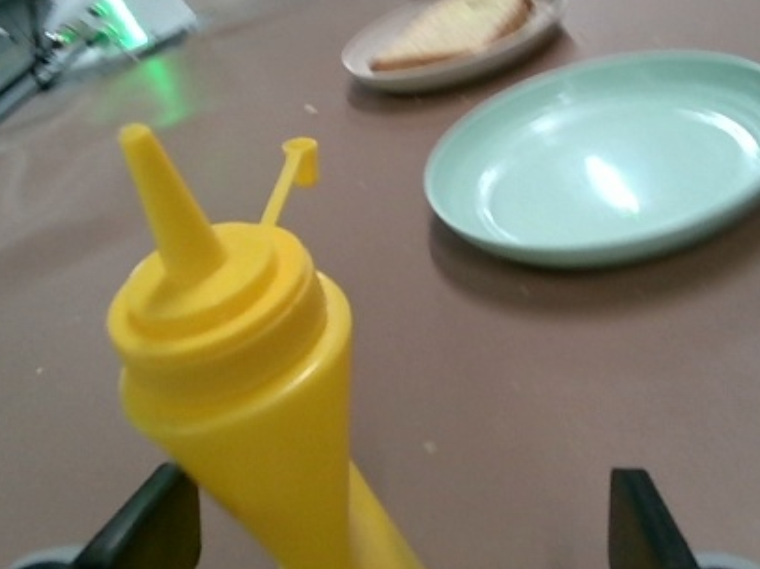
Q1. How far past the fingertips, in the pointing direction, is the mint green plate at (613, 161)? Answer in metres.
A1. ~0.249 metres

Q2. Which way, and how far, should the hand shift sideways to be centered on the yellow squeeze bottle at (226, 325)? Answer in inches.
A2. left 1.1 inches

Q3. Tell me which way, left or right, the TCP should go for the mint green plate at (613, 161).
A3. right

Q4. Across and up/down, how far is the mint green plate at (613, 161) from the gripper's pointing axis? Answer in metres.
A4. right 0.100 metres, then up 0.065 metres

